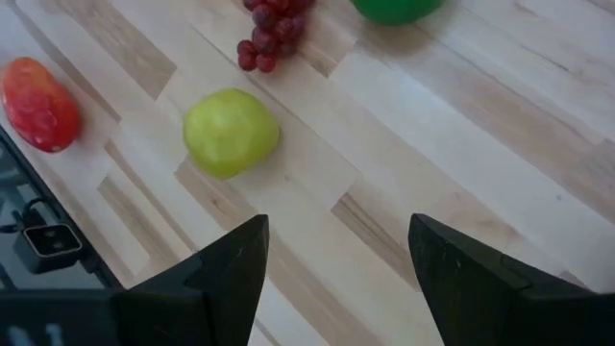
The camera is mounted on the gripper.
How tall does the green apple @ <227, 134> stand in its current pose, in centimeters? about 6.9 cm
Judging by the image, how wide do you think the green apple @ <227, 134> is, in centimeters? about 7.4 cm
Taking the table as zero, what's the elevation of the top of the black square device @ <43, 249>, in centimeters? about 6.3 cm
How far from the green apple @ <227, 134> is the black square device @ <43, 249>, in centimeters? about 26.0 cm
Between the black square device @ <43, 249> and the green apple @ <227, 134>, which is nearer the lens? the green apple
